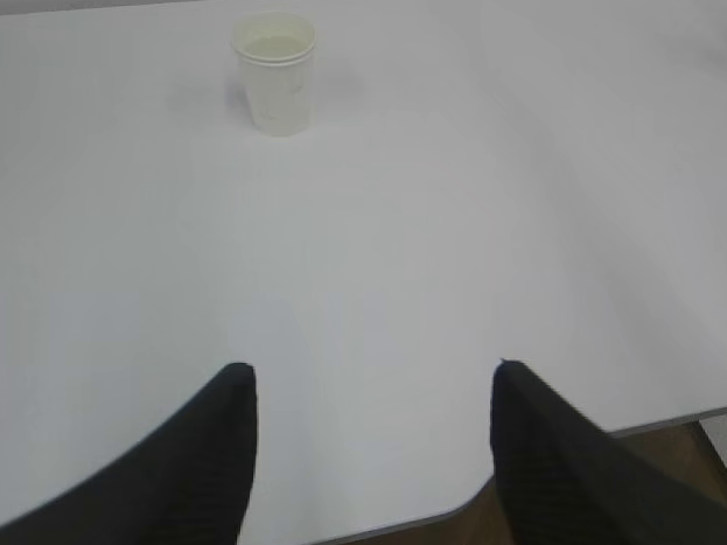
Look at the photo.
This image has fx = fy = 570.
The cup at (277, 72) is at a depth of 47cm.
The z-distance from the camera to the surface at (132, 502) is 7cm.
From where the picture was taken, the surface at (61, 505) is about 7cm away.
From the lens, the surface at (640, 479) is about 8cm away.
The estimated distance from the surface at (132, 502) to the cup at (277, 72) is 44cm.
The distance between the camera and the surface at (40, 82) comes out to 56cm.
